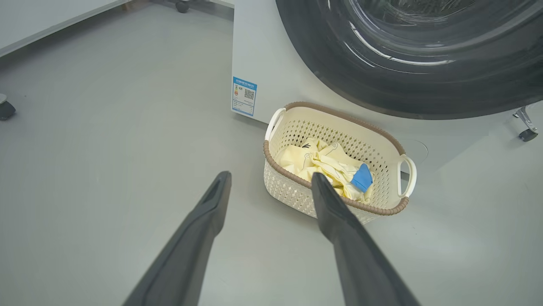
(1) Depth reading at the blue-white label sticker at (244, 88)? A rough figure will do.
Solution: 0.54 m
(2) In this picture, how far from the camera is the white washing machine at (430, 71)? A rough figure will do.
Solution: 0.35 m
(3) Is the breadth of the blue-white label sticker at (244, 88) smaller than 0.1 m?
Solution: Yes
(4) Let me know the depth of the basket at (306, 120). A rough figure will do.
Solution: 0.53 m
